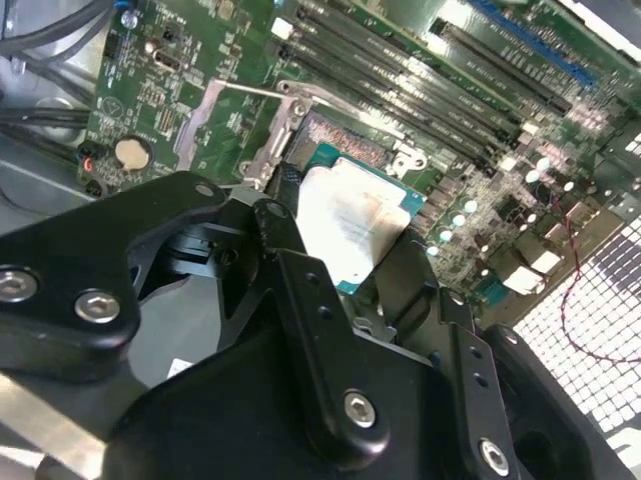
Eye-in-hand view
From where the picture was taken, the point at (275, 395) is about 6.6 cm away.
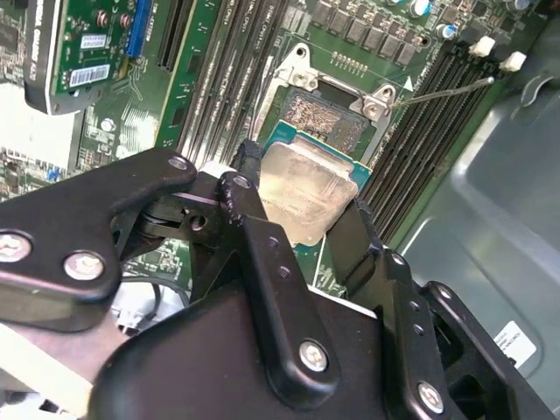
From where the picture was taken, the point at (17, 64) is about 19.6 cm away.
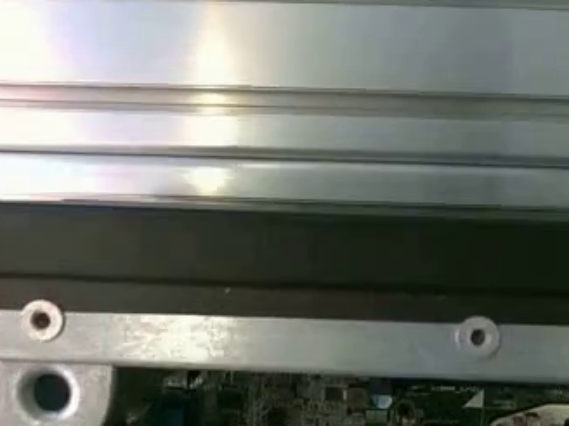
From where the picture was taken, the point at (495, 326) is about 7.5 cm away.
